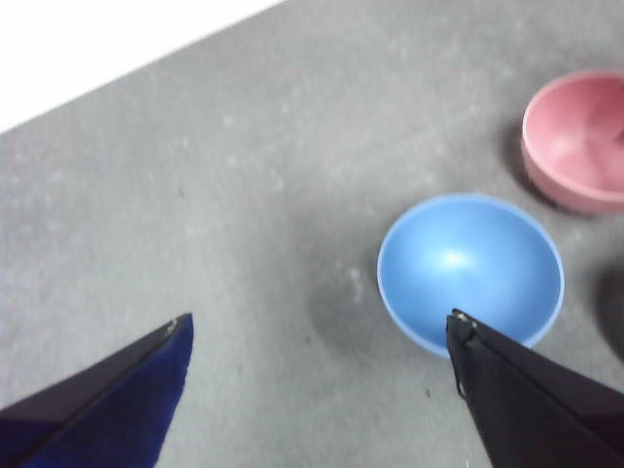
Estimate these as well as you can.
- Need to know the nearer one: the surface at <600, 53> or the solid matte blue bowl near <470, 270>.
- the solid matte blue bowl near <470, 270>
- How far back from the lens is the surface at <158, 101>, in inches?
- about 27.3 inches
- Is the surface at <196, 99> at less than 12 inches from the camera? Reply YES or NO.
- NO
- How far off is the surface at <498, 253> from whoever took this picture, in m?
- about 0.425 metres
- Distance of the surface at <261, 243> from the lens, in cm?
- about 52.5 centimetres
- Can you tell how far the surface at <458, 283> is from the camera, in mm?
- about 442 millimetres
